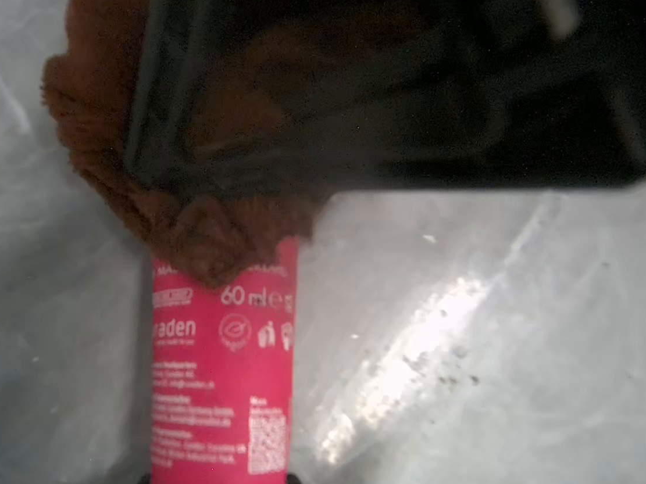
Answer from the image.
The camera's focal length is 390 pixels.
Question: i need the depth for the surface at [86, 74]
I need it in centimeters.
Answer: 8.0 cm

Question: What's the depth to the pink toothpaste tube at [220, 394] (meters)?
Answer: 0.079 m

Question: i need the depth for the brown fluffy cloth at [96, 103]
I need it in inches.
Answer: 3.2 in

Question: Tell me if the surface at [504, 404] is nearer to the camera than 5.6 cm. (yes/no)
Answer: no

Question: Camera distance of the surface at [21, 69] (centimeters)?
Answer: 10.0 cm

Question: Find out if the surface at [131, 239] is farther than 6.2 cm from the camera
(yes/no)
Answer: yes

